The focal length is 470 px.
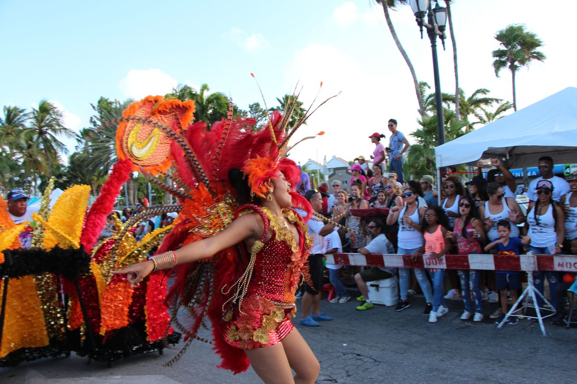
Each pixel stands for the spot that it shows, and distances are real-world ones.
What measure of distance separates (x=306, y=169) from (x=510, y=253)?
206 feet

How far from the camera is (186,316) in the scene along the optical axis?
10.2ft

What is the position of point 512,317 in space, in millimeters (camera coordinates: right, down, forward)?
(2764, 1553, 5762)

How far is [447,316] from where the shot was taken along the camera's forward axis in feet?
20.5

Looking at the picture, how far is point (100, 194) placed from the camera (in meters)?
4.37

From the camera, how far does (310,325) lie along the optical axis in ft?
20.3

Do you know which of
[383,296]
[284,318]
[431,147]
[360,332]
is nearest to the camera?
[284,318]

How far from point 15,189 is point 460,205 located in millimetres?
5865

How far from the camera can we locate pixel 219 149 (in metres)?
3.00

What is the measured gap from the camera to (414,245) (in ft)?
21.9

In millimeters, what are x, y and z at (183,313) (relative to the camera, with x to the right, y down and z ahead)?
(-711, 825, 3172)

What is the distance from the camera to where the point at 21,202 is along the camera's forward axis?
5.86 meters

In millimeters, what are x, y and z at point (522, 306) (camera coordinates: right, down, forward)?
(2805, 1378, 5582)

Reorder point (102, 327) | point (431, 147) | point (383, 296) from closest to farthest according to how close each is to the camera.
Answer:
point (102, 327)
point (383, 296)
point (431, 147)

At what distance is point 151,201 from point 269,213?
41.3 meters

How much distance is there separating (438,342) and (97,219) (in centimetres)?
387

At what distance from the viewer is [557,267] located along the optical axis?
5336mm

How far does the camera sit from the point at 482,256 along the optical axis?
5867 mm

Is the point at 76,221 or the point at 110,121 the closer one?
the point at 110,121

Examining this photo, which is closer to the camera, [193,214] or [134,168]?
[193,214]

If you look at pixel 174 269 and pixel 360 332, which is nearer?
pixel 174 269

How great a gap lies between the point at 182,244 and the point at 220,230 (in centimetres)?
38

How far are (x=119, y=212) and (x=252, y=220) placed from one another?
51.8ft
